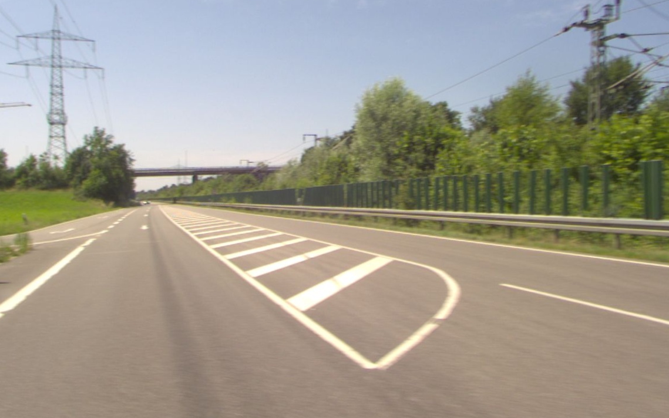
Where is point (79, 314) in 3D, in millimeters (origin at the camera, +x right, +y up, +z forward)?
(-3377, -1351, 7430)

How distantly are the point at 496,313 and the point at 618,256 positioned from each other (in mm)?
6713

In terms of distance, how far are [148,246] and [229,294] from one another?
1024cm

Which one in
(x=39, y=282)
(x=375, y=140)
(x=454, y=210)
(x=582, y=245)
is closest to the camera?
(x=39, y=282)

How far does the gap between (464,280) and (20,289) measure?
750 cm

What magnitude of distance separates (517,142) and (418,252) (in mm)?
9092

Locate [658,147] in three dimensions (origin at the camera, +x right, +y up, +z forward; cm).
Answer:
(864, 160, 1608)

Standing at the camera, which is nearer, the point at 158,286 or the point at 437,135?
the point at 158,286

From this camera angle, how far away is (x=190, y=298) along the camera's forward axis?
8.55 meters

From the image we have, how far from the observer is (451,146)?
93.5 feet

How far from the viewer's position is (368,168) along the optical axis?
34.3 meters

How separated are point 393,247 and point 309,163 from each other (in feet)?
119

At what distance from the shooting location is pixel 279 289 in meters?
9.29

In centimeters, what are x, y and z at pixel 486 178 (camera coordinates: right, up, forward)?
(567, 111, 2216)

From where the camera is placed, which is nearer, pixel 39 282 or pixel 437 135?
pixel 39 282

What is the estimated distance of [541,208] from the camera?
19043 mm

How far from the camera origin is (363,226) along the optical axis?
2582 centimetres

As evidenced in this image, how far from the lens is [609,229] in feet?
43.8

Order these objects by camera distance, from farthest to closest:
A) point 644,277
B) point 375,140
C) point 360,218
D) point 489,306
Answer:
point 375,140 > point 360,218 > point 644,277 > point 489,306

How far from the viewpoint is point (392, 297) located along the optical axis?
8.26 metres

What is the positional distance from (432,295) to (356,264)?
384 centimetres

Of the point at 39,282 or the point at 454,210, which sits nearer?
the point at 39,282

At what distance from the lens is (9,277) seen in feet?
36.3
